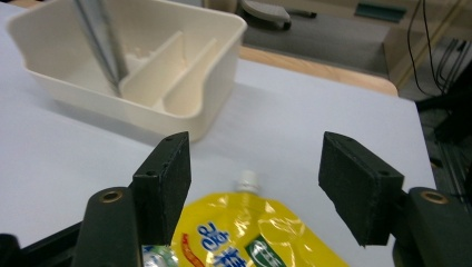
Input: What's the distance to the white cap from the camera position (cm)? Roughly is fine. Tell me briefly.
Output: 22cm.
